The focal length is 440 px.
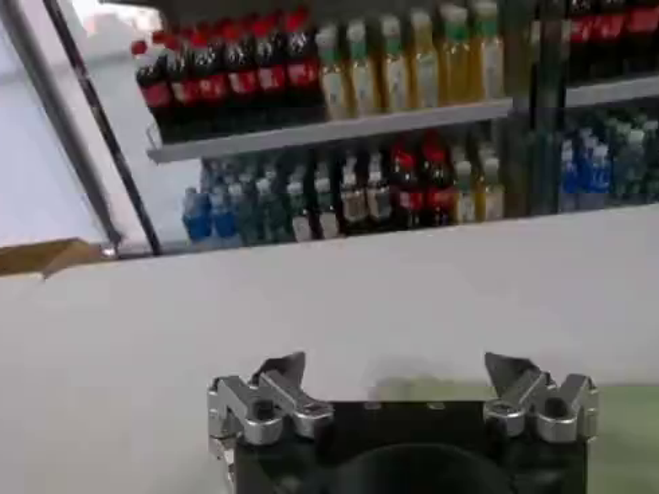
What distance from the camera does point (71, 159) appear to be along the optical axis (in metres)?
1.85

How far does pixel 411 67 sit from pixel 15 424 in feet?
3.18

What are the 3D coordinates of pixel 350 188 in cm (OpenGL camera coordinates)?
(5.8, 14.9, -114.2)

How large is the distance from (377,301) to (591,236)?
7.33 inches

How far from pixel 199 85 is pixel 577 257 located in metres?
0.97

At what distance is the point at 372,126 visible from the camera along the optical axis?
3.435ft

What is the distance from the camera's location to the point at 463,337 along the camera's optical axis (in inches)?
11.02

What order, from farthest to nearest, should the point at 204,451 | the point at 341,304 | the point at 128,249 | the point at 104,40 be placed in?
the point at 128,249 → the point at 104,40 → the point at 341,304 → the point at 204,451

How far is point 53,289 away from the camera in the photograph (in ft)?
1.46

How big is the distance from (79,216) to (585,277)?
2.12 m

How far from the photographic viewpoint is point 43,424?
290mm

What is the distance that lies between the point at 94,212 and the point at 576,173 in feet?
5.99

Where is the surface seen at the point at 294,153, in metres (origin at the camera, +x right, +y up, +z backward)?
(-0.100, 0.278, -1.342)

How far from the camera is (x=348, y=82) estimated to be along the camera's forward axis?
1.04m

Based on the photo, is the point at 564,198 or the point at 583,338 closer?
the point at 583,338

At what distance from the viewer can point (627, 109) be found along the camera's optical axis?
1.15 metres

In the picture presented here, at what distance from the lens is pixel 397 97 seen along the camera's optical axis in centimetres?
103.4

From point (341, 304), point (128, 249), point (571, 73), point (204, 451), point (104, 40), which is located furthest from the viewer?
point (128, 249)

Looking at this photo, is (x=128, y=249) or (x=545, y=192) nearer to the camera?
(x=545, y=192)

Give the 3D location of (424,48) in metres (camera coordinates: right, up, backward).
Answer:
(0.217, 0.446, -0.986)

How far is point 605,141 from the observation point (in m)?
1.09

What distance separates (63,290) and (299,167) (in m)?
0.89

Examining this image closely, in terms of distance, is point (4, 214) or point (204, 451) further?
point (4, 214)
